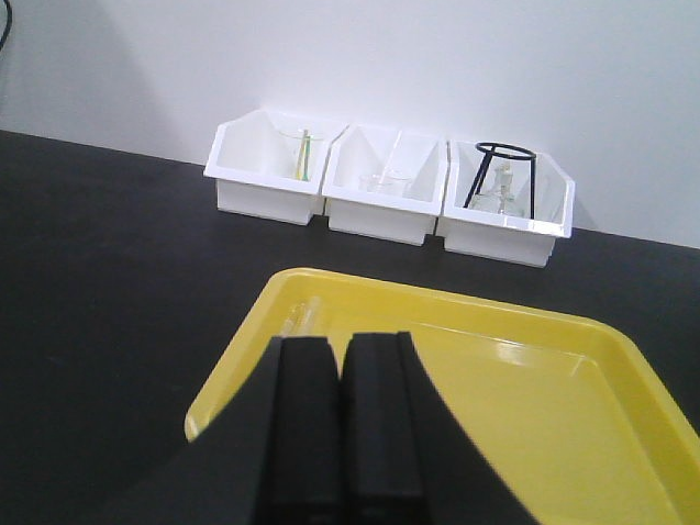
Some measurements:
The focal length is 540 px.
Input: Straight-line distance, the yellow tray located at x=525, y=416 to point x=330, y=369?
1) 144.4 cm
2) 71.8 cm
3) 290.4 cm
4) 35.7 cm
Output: 4) 35.7 cm
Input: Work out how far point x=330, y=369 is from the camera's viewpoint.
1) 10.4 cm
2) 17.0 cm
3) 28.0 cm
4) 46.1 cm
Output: 1) 10.4 cm
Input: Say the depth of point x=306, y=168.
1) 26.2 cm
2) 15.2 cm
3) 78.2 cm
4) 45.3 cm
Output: 3) 78.2 cm
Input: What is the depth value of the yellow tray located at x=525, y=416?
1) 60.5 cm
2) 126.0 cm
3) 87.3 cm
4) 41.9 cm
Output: 4) 41.9 cm
